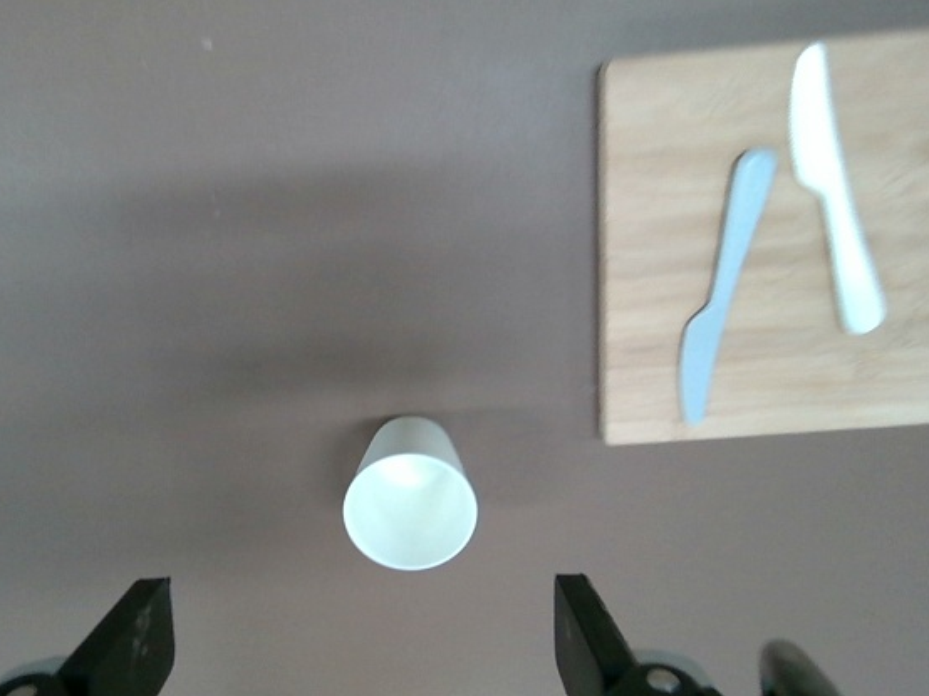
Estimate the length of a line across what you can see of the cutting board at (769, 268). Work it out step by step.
Real size ≈ 23.8 cm
Edge pixels: (768, 45), (771, 432)
Apparent size = √((771 − 768)² + (432 − 45)²) = 387 px
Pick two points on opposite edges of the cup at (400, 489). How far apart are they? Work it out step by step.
Real size ≈ 7.6 cm
Edge pixels: (358, 468), (475, 527)
Apparent size = √((475 − 358)² + (527 − 468)²) = 131 px
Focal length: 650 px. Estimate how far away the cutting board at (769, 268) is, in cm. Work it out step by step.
Depth = focal length × real size / apparent size = 650 × 23.8 / 387 = 40.0 cm
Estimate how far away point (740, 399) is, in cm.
42.0
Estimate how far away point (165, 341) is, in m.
0.429
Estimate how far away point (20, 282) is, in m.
0.419
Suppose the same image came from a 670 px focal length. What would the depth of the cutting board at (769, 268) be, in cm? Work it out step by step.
Depth = focal length × real size / apparent size = 670 × 23.8 / 387 = 41.2 cm
